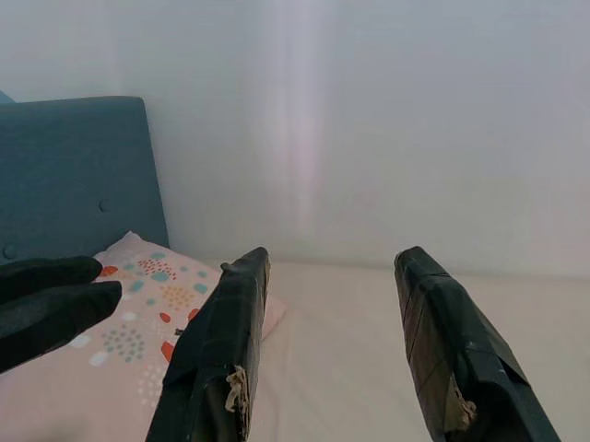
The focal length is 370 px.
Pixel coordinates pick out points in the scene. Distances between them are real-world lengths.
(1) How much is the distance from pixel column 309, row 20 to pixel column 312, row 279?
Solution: 22.6 inches
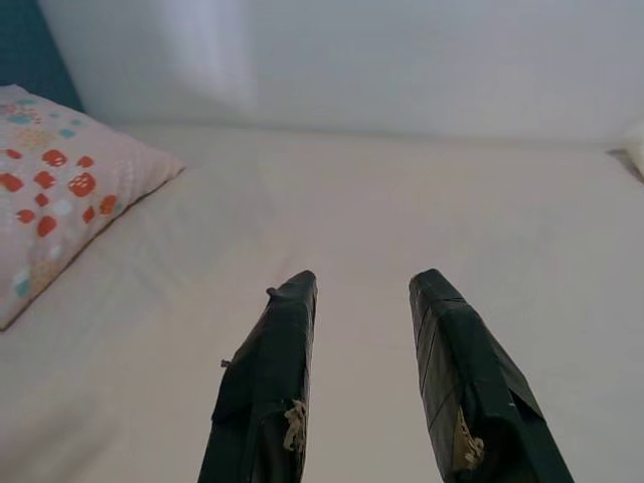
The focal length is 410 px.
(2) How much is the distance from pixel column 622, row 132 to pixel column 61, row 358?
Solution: 41.8 inches
